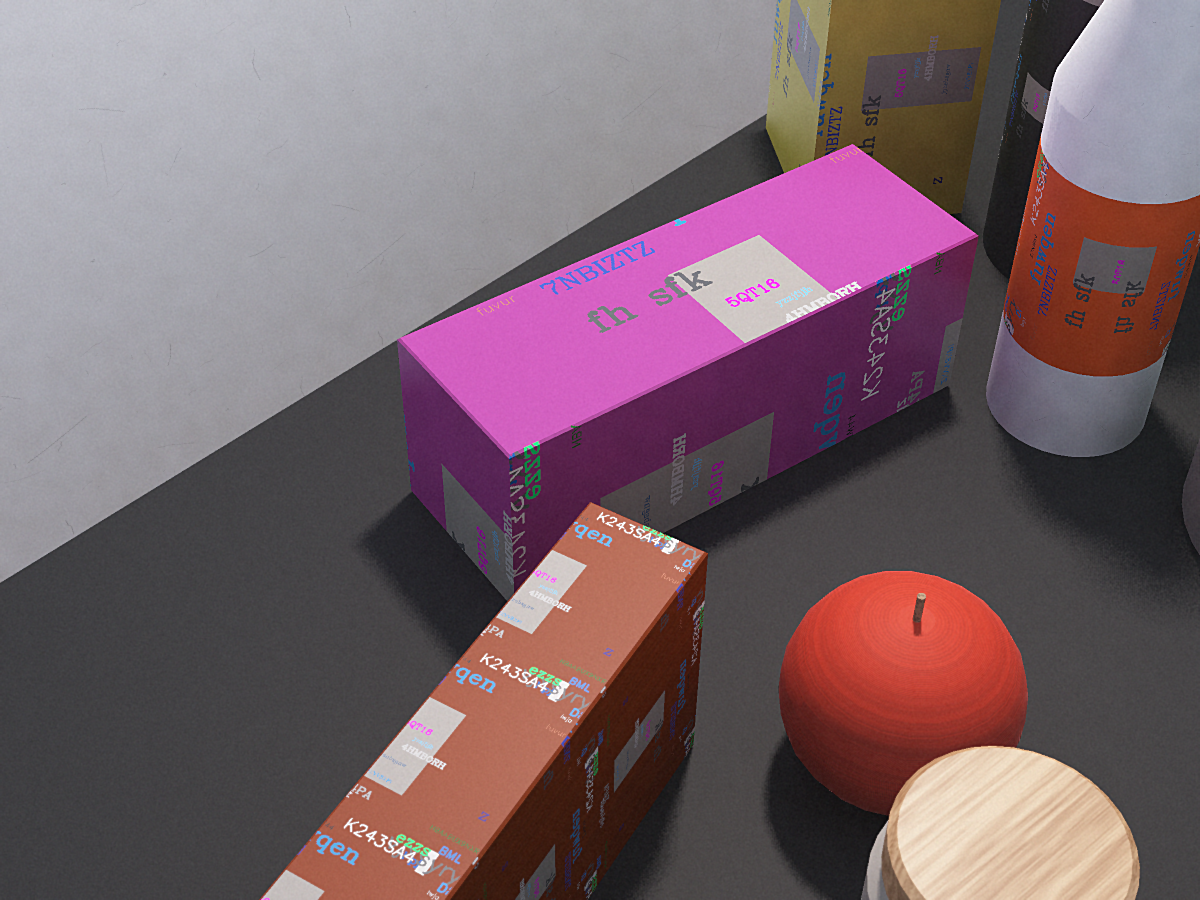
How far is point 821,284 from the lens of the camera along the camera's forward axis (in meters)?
0.61

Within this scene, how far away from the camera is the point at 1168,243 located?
1.937 ft

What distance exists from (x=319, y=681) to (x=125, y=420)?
0.60m

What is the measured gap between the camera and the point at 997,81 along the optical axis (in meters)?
0.84

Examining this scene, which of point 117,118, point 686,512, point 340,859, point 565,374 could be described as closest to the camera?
point 340,859

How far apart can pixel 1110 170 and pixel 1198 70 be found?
1.59 inches

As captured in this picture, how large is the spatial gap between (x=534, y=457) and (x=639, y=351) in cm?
5.6

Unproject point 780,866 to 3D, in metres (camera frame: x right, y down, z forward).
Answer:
(0.054, 0.124, 0.532)

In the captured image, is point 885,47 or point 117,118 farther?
point 117,118

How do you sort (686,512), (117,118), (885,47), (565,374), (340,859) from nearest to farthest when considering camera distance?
(340,859), (565,374), (686,512), (885,47), (117,118)

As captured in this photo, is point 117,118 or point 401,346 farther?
point 117,118

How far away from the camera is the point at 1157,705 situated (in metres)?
0.58

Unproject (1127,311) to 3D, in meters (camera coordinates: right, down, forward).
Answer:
(0.180, -0.047, 0.609)

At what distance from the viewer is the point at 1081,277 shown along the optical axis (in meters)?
0.60

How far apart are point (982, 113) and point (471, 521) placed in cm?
35.5

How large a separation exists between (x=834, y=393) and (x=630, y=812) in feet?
0.61

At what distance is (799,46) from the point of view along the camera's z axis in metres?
0.73

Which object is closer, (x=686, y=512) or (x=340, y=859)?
(x=340, y=859)

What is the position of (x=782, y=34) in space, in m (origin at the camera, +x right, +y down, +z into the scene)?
(0.077, -0.176, 0.758)

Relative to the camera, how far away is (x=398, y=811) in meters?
0.44

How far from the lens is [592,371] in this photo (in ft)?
1.90

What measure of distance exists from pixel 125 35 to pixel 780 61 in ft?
1.34

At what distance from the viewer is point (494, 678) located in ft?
1.53
